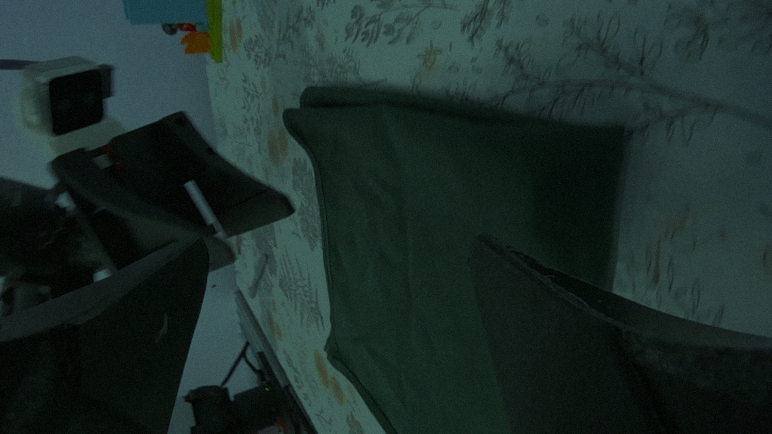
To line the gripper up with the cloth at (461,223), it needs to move 2.3 inches right.
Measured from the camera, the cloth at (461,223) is 8.5 inches away.
